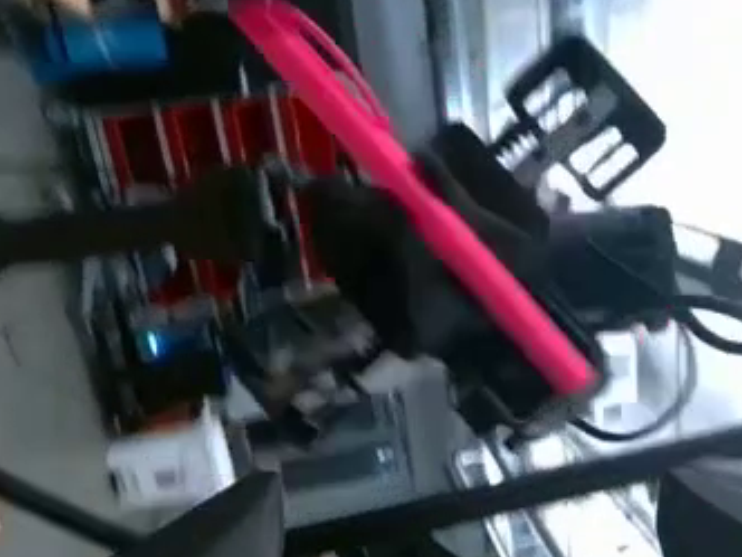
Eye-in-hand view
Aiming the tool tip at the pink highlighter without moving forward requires 21 mm right and 1 mm up.
